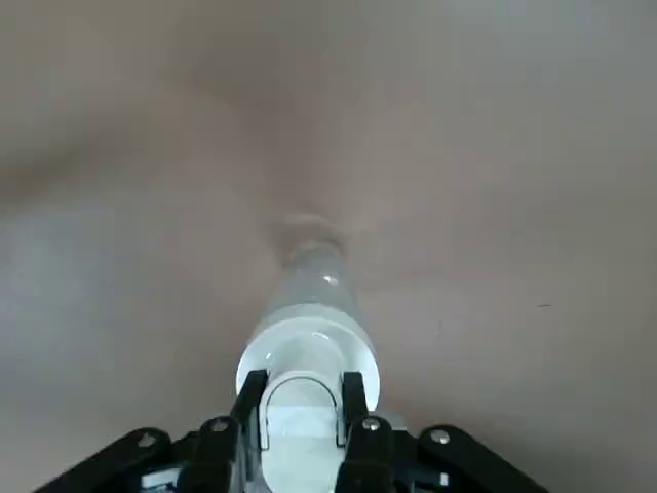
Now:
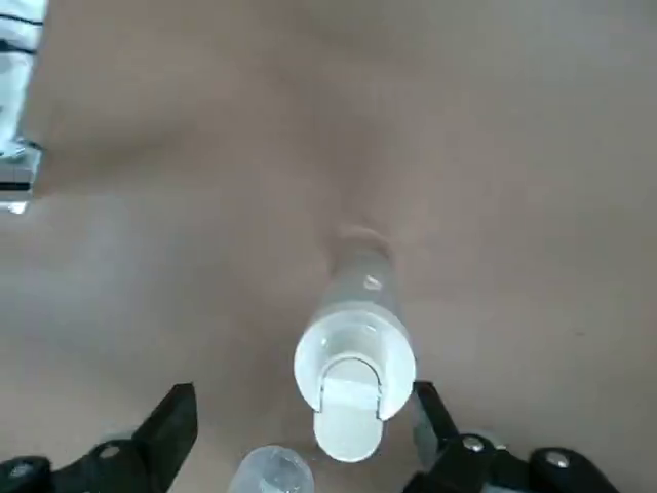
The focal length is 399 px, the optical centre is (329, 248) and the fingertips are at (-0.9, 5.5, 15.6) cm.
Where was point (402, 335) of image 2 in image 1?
[359, 338]
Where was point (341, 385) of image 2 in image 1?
[290, 413]
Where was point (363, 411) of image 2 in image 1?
[319, 440]
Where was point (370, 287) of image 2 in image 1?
[319, 285]
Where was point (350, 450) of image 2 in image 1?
[306, 489]
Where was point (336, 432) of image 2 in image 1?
[288, 472]
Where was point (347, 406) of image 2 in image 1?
[299, 437]
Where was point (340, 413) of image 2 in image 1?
[291, 447]
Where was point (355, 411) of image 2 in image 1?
[309, 441]
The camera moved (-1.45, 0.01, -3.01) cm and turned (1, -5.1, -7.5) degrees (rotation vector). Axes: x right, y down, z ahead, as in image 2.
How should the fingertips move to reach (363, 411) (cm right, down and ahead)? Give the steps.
In image 1: (319, 440)
Lens distortion: small
Corrected for the turn = (319, 440) rotated by (-1, 5.1, 7.5) degrees = (329, 448)
Shift in y = 448 - 411 = 37 px
Pixels from centre = 448 - 248 = 200 px
Depth = (focal length * move down - pixels from centre * move ahead) / shift = (399 * 0.01 - 200 * (-3.01)) / 37 = (3.99 - (-602)) / 37 = 605.99 / 37 = 16.4 cm
Right of the camera = (x - centre x) * depth / focal length = (363 - 329) * 16.4 / 399 = 1.4 cm
Down from the camera = (y - centre y) * depth / focal length = (411 - 248) * 16.4 / 399 = 6.7 cm
From the fingertips = (right, down, depth) - fingertips = (1.4, 6.7, 16.4) - (-0.9, 5.5, 15.6) = (2.3, 1.2, 0.8) cm
Between the fingers? maybe
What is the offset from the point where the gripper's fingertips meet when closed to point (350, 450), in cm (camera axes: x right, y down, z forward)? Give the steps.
In image 1: (306, 489)
Lens distortion: small
Corrected for the turn = (306, 489) rotated by (-1, 5.1, 7.5) degrees = (309, 495)
Shift in y = 495 - 450 = 45 px
Pixels from centre = 495 - 248 = 247 px
Depth = (focal length * move down - pixels from centre * move ahead) / shift = (399 * 0.01 - 247 * (-3.01)) / 45 = (3.99 - (-743.47)) / 45 = 747.46 / 45 = 16.6 cm
Right of the camera = (x - centre x) * depth / focal length = (350 - 329) * 16.6 / 399 = 0.9 cm
Down from the camera = (y - centre y) * depth / focal length = (450 - 248) * 16.6 / 399 = 8.4 cm
From the fingertips = (right, down, depth) - fingertips = (0.9, 8.4, 16.6) - (-0.9, 5.5, 15.6) = (1.8, 2.9, 1.0) cm
Between the fingers? no
